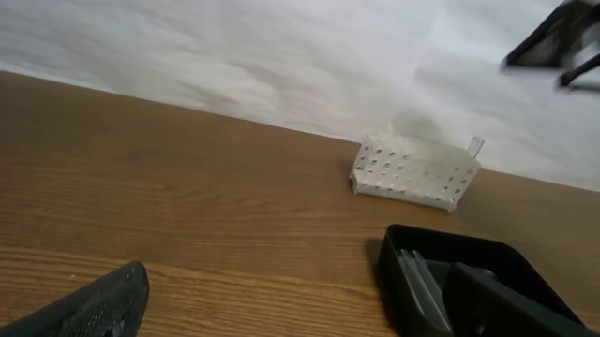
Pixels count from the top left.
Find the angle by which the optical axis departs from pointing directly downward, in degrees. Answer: 60
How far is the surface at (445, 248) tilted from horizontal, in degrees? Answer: 82
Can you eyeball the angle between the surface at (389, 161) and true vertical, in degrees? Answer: 2
